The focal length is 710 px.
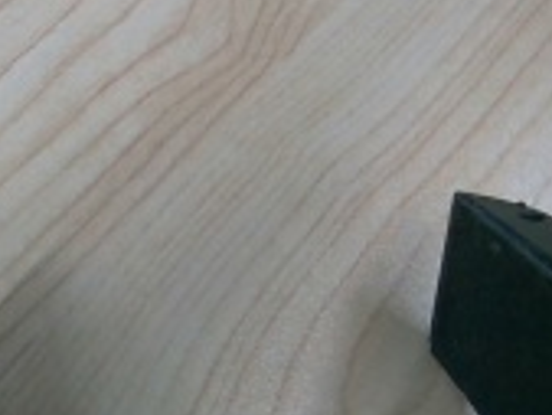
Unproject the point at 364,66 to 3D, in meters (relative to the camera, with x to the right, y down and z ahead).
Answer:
(0.015, -0.025, 0.134)

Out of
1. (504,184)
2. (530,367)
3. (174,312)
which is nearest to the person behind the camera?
(530,367)

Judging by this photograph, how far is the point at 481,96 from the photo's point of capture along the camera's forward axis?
0.14 meters

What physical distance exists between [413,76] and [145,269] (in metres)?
0.06

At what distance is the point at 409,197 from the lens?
122 millimetres

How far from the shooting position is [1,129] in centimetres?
11.6

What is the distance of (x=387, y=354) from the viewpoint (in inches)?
4.24

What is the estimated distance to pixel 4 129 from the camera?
116 mm

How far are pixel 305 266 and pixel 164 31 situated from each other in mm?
52

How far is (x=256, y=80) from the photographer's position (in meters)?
0.13

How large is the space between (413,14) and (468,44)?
0.01 meters

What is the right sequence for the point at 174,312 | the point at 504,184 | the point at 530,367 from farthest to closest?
the point at 504,184 → the point at 174,312 → the point at 530,367

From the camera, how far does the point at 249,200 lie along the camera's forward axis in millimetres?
117

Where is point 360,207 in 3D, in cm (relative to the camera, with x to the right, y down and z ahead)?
(1.3, 0.0, 11.9)

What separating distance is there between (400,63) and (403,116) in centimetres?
1.2

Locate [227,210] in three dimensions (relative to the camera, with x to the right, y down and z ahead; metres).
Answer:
(-0.008, 0.001, 0.115)

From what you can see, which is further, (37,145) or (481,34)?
(481,34)

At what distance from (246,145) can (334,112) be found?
0.057ft

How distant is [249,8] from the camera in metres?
0.14

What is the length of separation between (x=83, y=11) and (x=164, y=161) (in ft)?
0.12

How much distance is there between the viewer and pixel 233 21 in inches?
5.32

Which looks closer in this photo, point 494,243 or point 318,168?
point 494,243
